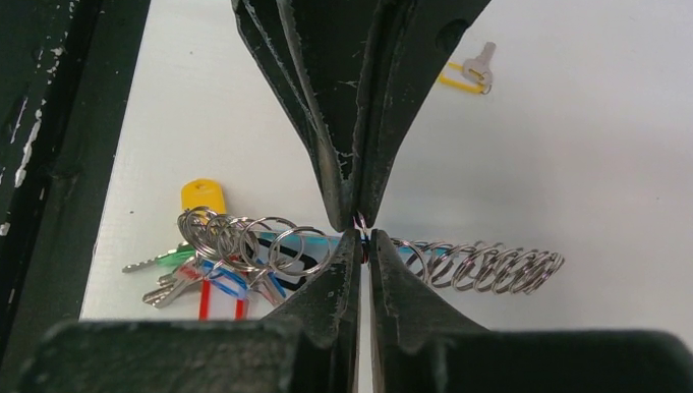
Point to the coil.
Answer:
(479, 264)

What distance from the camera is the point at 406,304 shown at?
8.5 cm

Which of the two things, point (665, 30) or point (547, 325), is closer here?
point (547, 325)

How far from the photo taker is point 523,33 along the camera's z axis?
38.5 centimetres

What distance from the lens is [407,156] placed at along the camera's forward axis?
12.15 inches

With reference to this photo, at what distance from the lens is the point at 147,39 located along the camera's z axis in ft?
0.959

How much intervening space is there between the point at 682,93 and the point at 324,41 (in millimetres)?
474

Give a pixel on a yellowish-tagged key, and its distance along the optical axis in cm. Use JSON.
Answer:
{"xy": [469, 71], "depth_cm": 35.0}

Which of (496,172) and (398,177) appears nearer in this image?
(398,177)

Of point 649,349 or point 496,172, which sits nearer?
point 649,349

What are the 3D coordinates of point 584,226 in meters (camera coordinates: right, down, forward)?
(0.182, 0.023, 0.324)

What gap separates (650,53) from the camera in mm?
421

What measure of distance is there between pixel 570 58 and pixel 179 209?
0.356 metres

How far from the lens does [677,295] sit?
32.2 centimetres

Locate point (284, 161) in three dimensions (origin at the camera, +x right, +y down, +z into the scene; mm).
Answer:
(-40, -23, 285)

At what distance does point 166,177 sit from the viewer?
263 mm

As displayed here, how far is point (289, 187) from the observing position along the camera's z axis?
0.279m

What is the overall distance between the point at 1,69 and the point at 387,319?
0.291 meters

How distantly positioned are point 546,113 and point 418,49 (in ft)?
0.996
